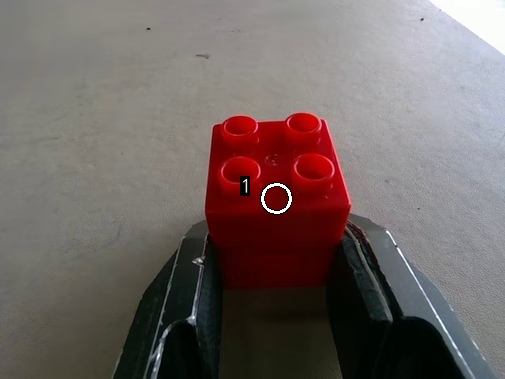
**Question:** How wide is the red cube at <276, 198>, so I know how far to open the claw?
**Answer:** About 1.2 inches, judging by the image.

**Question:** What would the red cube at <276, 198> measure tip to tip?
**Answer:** Approximately 1.8 inches.

